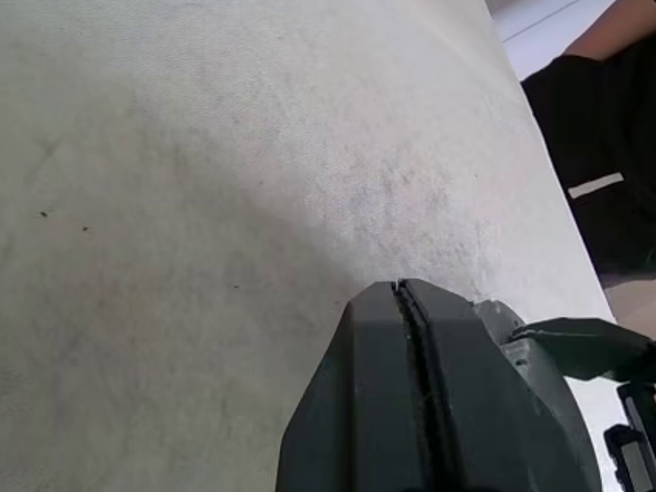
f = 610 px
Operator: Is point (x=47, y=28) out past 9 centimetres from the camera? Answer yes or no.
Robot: Yes.
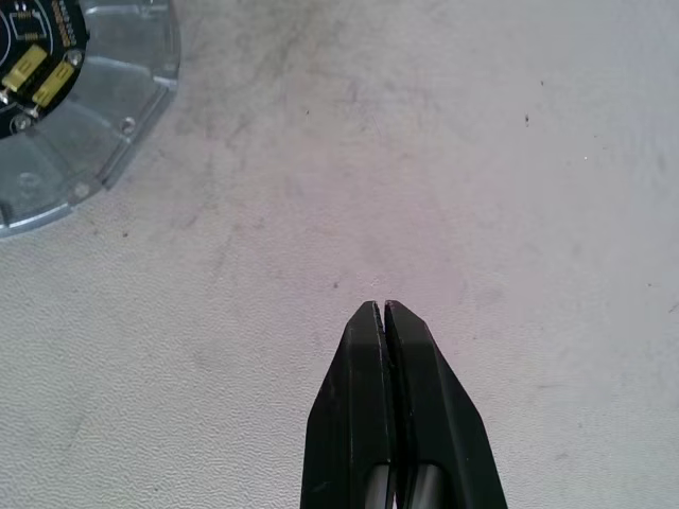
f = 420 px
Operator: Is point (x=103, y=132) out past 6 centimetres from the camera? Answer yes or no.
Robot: Yes.
